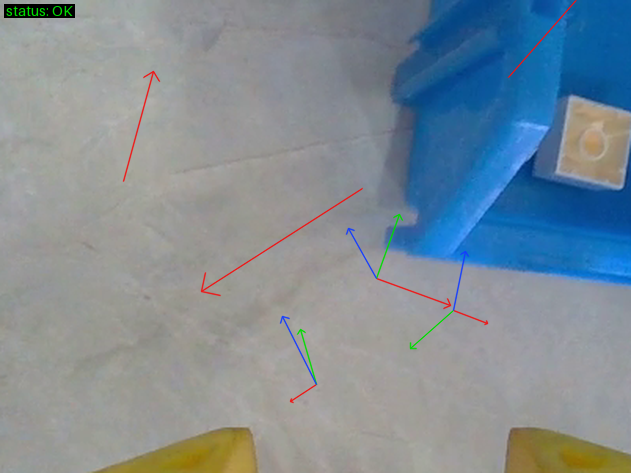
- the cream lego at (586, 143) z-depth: 23.7 cm
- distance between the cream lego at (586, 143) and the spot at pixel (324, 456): 16.3 cm
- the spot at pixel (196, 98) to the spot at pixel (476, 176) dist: 12.0 cm
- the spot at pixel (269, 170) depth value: 24.0 cm
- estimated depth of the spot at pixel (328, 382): 24.6 cm
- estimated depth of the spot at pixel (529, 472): 7.8 cm
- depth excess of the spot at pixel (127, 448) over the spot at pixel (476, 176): 7.5 cm
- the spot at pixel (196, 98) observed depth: 23.4 cm
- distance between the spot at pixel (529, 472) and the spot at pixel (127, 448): 18.8 cm
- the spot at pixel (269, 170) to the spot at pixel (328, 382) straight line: 8.7 cm
